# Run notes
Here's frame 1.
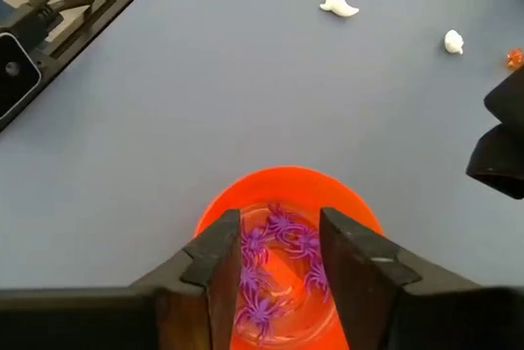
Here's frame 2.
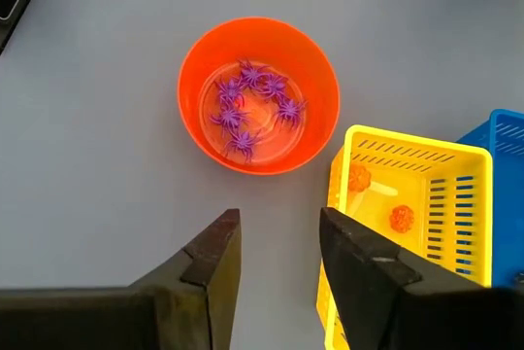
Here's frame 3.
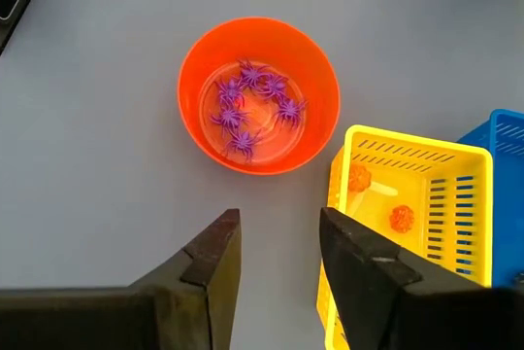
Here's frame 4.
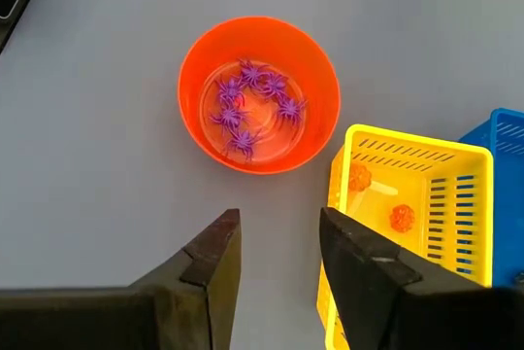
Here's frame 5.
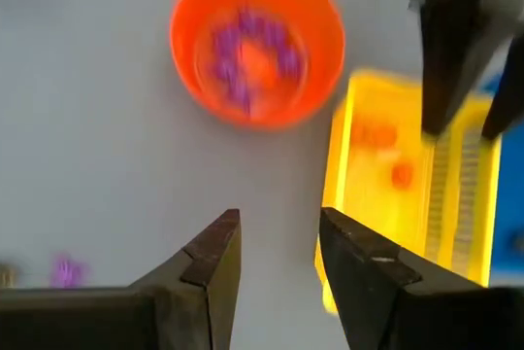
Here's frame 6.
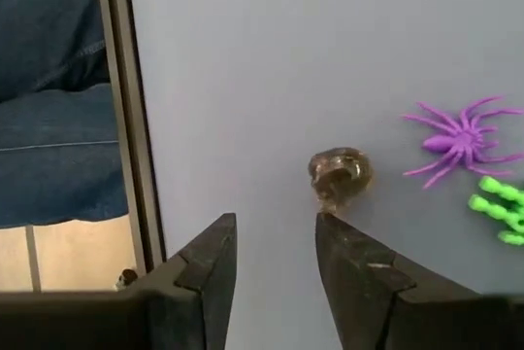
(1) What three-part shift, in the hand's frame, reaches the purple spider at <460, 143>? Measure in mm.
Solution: 56 mm to the right, 31 mm up and 1 mm back, relative to the hand.
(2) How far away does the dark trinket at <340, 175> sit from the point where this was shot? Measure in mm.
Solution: 101 mm or so.
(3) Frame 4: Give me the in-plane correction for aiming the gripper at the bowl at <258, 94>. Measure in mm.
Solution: Needs 2 mm to the left and 26 mm up to point at the bowl at <258, 94>.
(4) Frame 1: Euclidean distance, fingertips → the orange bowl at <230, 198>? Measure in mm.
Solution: Around 82 mm to the orange bowl at <230, 198>.
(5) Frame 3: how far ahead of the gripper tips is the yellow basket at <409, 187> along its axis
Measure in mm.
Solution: 158 mm or so.
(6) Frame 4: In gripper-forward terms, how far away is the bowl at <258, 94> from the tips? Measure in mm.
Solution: 176 mm more.
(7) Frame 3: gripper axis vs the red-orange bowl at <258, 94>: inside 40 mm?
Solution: Yes.
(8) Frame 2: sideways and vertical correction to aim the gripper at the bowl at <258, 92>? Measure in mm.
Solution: Approximately 2 mm to the left and 28 mm up.
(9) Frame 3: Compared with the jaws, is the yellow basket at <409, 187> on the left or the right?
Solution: I'm going with right.
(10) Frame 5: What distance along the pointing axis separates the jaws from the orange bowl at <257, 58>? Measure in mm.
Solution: Approx. 168 mm.
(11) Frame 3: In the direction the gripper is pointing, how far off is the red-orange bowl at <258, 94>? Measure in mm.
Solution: Roughly 177 mm ahead of the tips.
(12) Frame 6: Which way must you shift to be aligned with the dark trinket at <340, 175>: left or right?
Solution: Pretty sure it's right.
